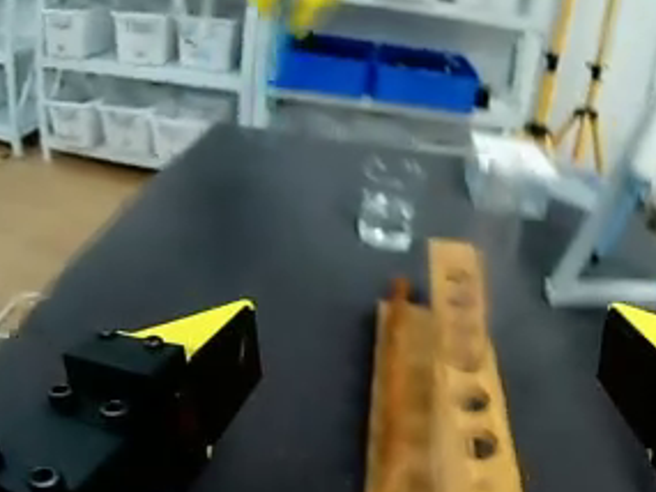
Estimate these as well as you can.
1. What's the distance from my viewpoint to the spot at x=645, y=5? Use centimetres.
189.9
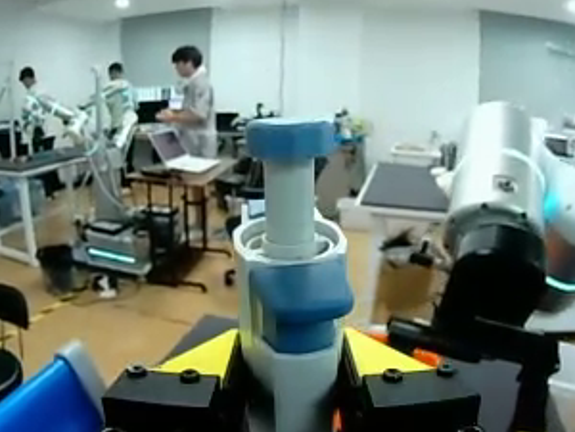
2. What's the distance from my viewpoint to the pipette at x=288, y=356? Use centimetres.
8.6
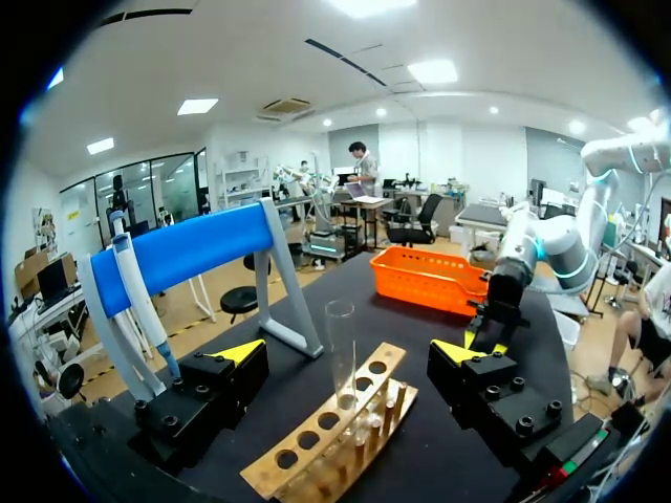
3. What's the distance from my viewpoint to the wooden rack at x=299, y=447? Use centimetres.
14.6
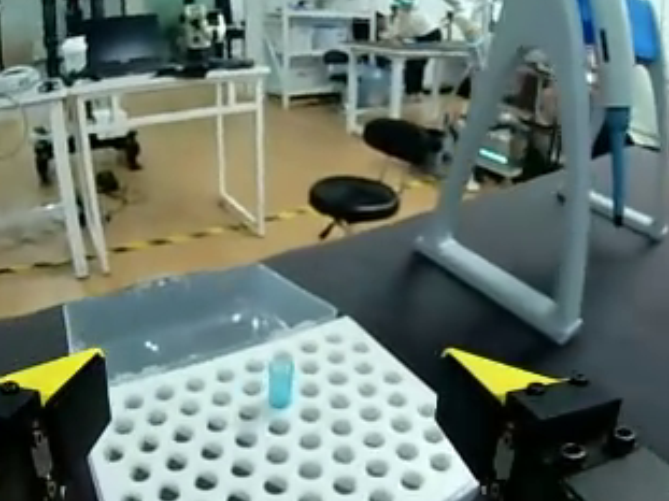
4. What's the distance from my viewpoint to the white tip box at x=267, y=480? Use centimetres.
13.6
